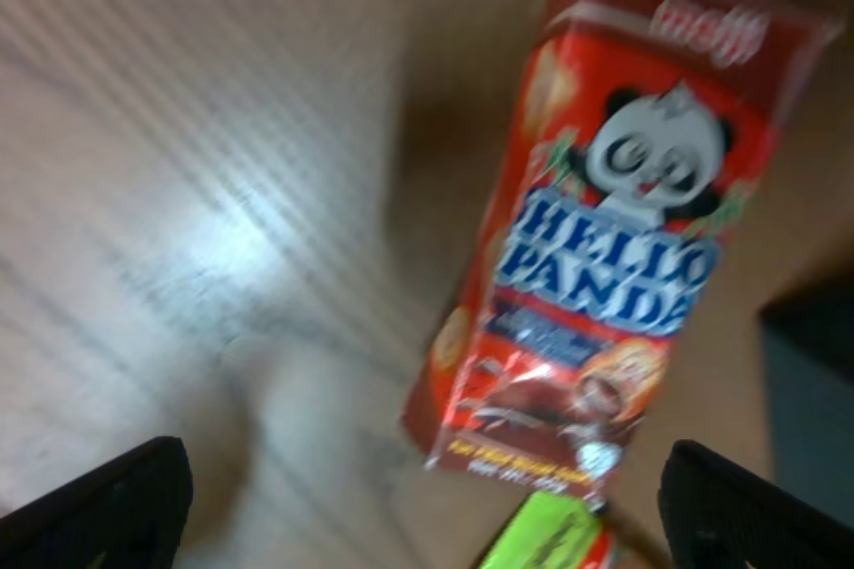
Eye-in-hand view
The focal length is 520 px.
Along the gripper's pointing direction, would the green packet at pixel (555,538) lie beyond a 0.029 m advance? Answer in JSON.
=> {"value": true}
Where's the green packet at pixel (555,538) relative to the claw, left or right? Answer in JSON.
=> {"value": "right"}
